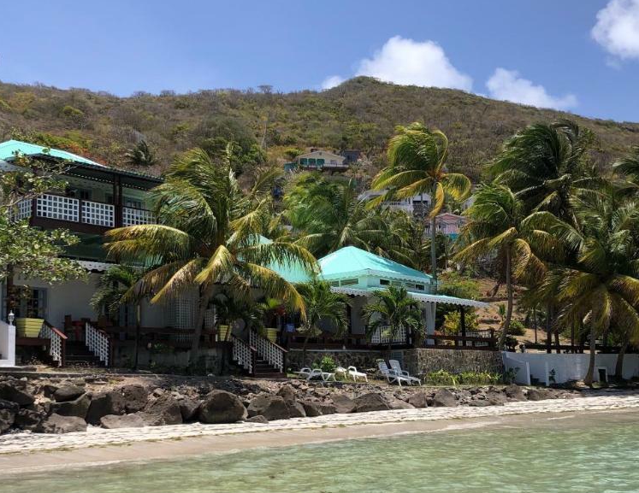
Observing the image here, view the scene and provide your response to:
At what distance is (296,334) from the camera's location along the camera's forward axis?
26.6 metres

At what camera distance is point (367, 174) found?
80.0 metres

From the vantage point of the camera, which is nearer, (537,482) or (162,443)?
(537,482)

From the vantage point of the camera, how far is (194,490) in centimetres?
896

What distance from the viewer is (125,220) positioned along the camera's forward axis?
2368cm

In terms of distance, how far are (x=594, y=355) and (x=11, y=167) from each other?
23.3m

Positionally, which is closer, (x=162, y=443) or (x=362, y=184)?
(x=162, y=443)

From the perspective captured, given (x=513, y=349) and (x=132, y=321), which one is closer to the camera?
(x=132, y=321)

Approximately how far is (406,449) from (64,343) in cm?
1120

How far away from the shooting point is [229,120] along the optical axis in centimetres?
7936

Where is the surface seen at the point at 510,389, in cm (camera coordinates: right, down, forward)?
(636, 477, 2459)

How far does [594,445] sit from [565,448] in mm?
892

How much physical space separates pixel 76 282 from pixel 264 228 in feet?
19.7

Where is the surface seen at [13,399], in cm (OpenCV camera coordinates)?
(-584, 292, 1401)

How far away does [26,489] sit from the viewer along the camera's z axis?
9013 mm

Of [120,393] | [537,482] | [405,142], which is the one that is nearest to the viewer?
[537,482]

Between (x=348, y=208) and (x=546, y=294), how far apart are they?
12.6 meters

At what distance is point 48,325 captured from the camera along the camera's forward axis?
67.5 ft

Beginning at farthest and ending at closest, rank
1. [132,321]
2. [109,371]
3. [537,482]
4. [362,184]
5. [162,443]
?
[362,184] > [132,321] > [109,371] > [162,443] > [537,482]

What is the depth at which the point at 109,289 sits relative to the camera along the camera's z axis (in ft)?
69.0

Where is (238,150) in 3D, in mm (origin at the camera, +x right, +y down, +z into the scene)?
(-7376, -8649, 67918)

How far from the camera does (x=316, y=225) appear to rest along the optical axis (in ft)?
126

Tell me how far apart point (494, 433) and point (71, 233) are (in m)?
12.6
